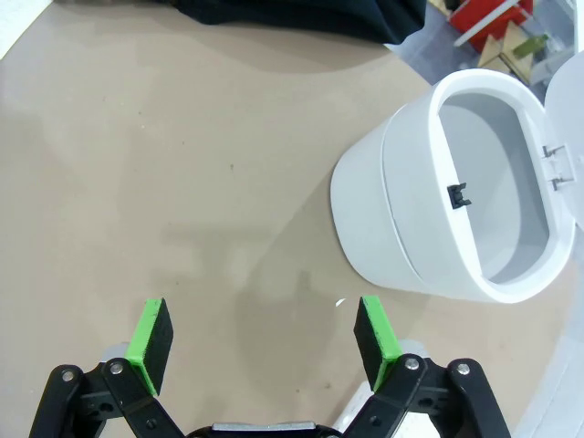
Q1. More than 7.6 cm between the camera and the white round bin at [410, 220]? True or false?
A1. true

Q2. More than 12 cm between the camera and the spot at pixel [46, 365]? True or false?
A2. true

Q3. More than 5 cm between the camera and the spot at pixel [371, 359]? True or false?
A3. true

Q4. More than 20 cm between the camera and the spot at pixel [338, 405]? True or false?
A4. true

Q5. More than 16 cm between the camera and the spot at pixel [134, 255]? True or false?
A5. true

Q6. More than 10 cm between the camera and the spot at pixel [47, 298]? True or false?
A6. true

